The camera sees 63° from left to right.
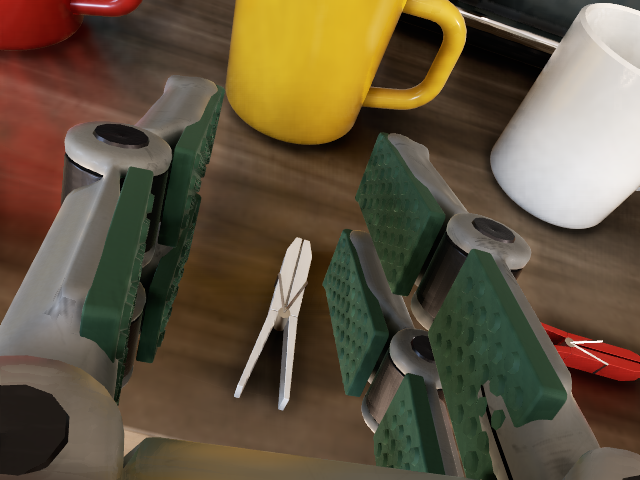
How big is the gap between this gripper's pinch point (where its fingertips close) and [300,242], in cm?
9.5

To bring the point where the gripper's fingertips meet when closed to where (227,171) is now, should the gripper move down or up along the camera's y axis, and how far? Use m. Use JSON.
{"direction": "up", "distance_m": 0.030}

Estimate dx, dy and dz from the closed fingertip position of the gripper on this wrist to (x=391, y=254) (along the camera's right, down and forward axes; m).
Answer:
(0.025, 0.006, -0.019)

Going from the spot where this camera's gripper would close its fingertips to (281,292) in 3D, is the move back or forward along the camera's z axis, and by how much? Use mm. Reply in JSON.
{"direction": "forward", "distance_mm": 76}

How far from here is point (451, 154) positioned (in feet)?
1.02

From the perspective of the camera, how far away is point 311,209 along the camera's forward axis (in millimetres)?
251

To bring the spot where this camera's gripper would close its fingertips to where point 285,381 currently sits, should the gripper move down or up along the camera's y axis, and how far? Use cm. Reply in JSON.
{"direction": "down", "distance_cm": 5.3}

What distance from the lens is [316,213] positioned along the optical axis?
251mm

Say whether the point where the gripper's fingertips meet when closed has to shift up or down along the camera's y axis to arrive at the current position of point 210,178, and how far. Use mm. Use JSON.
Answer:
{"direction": "up", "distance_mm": 26}

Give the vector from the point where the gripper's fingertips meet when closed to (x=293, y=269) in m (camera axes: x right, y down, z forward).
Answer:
(-0.001, 0.015, 0.085)

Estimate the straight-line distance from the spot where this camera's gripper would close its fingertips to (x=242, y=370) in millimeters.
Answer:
83

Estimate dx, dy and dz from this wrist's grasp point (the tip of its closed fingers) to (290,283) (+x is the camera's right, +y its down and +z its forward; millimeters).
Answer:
(-2, 21, 80)

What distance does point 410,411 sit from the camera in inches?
3.78

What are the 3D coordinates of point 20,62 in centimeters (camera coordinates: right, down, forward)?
(-15.0, -8.9, 26.2)

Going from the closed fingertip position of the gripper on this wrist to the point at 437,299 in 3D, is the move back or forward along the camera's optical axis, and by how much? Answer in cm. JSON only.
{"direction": "back", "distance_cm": 3.1}

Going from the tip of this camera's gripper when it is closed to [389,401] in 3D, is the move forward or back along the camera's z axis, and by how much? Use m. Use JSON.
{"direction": "back", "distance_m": 0.019}

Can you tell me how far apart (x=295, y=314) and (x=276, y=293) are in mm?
11

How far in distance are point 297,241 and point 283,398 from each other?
70 mm

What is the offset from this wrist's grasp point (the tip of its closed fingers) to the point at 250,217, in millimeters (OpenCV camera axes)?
(-22, -7, 109)
